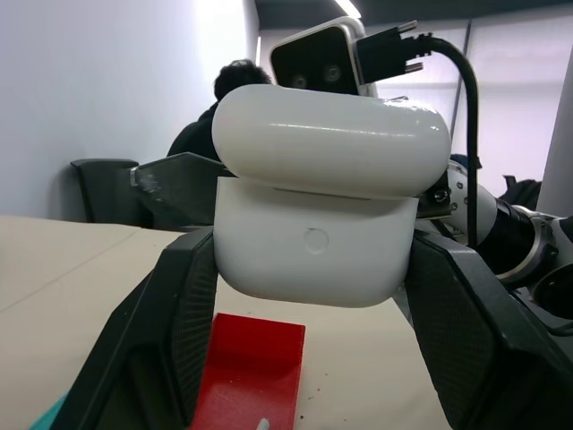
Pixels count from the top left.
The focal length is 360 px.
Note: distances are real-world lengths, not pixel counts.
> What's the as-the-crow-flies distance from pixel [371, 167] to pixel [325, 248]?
about 2.3 cm
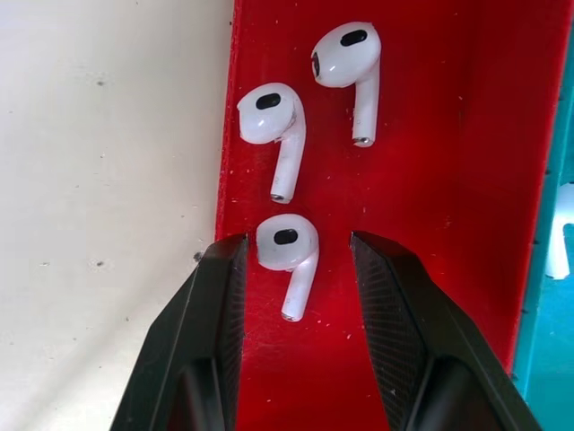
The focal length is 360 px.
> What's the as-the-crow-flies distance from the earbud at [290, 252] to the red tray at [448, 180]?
about 5.9 cm
